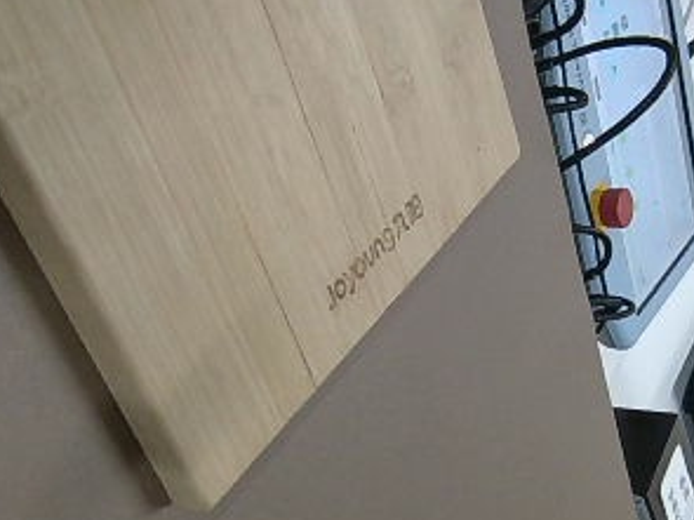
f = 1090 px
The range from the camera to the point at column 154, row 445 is 34 centimeters.
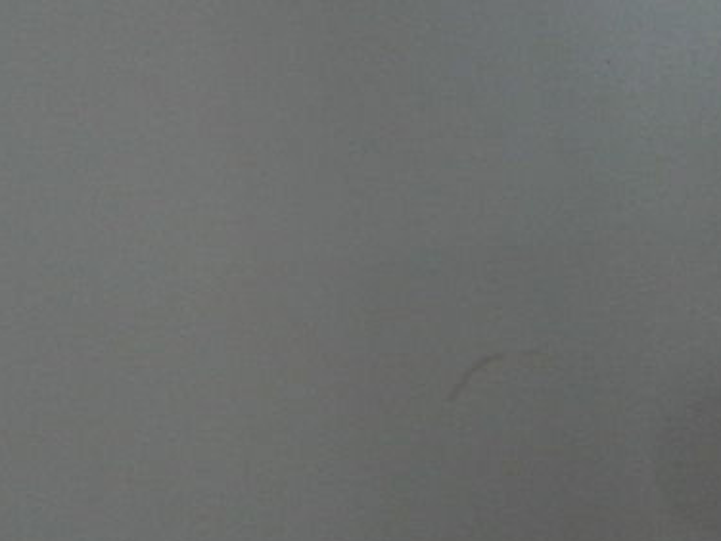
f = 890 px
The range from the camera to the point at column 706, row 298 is 41 centimeters.
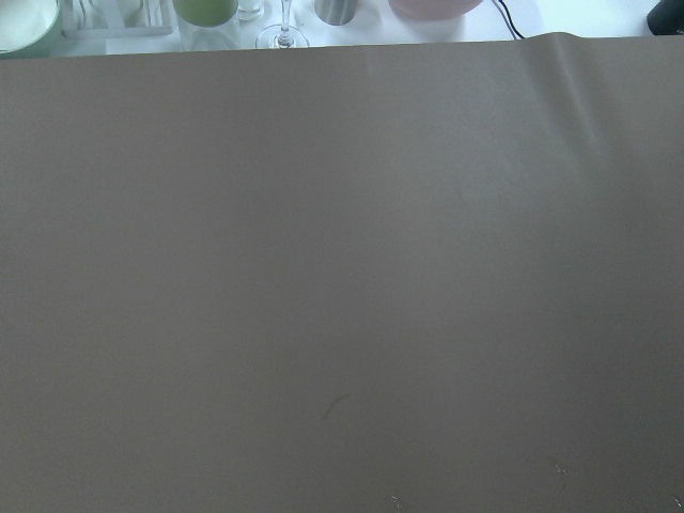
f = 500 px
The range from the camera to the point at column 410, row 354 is 46 centimeters.
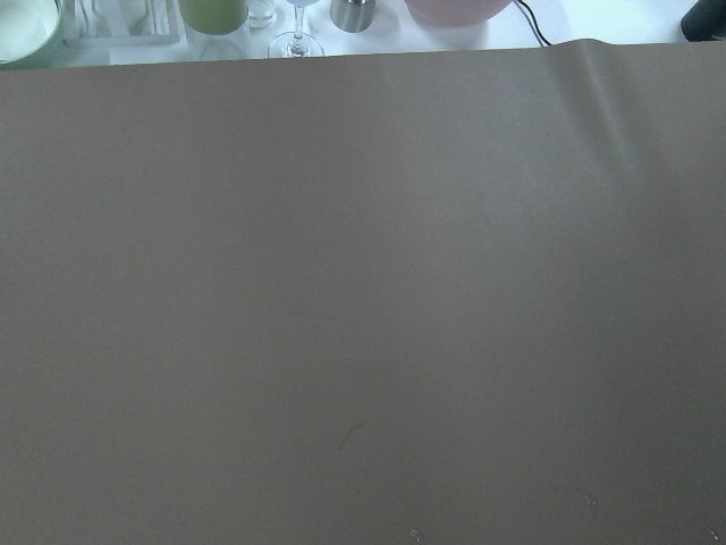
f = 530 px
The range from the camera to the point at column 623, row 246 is 53 centimeters.
